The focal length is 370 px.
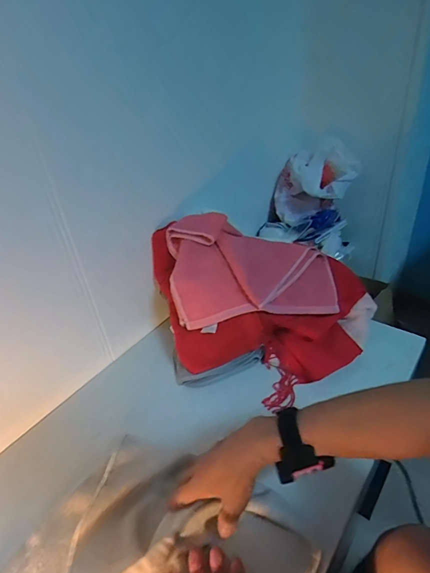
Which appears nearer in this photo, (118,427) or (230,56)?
(118,427)

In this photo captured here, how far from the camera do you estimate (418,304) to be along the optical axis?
4.448ft

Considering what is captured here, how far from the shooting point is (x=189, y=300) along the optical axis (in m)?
0.68

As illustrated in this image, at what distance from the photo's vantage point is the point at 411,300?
4.433 ft

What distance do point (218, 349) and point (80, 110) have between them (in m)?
0.78

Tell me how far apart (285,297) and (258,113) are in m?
0.60

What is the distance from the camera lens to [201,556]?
0.45 metres

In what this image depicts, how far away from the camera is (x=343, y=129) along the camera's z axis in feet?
3.12

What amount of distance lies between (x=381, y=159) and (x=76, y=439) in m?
1.01

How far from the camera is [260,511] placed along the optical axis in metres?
0.47

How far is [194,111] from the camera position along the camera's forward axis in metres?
1.14

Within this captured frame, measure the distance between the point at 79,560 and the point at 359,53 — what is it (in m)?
0.86

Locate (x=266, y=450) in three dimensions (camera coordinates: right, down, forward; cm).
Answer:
(5.7, 18.2, 40.8)

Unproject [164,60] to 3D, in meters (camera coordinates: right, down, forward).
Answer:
(-0.124, -0.559, 0.914)

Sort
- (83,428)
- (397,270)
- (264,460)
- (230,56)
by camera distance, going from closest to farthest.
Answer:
1. (264,460)
2. (83,428)
3. (230,56)
4. (397,270)

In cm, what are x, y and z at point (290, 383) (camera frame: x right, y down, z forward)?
(13.9, 17.9, 68.2)

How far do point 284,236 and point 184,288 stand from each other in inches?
18.08

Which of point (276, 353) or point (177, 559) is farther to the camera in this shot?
point (276, 353)

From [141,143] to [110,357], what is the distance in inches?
29.10

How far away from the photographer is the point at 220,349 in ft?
2.28

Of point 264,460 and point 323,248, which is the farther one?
point 323,248

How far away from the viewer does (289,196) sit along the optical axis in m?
1.04

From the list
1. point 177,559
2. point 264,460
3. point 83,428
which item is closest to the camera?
point 264,460
